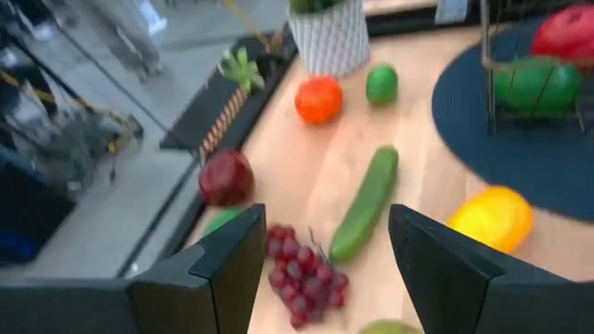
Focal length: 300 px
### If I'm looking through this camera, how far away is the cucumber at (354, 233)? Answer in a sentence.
Its depth is about 0.325m.

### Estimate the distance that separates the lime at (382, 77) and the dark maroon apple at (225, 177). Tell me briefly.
roughly 0.274m

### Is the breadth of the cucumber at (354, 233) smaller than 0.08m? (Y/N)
Y

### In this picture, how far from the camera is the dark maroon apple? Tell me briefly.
Close to 0.402m.

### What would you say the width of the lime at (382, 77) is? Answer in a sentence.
I'd estimate 0.046m.

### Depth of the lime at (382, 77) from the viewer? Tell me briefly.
About 0.453m from the camera.

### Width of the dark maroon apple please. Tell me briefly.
Roughly 0.074m.

